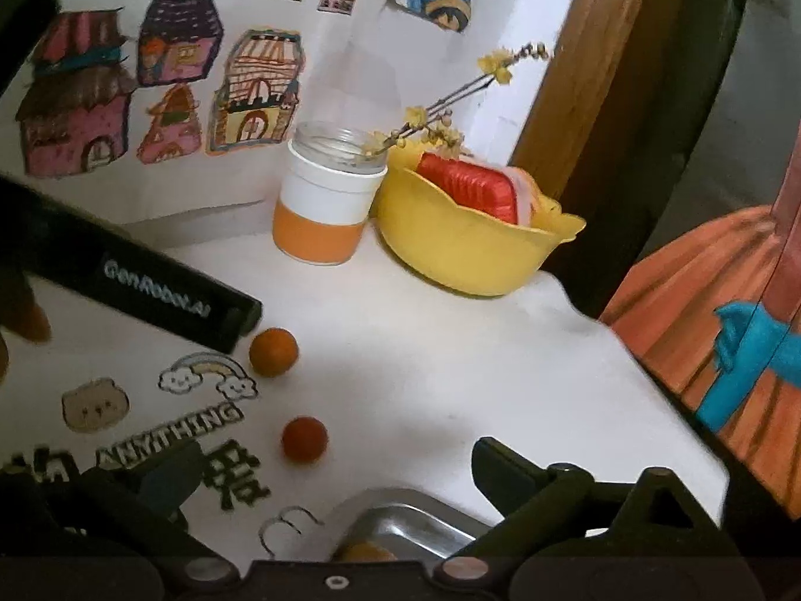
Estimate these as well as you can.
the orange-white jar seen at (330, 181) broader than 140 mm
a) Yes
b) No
b
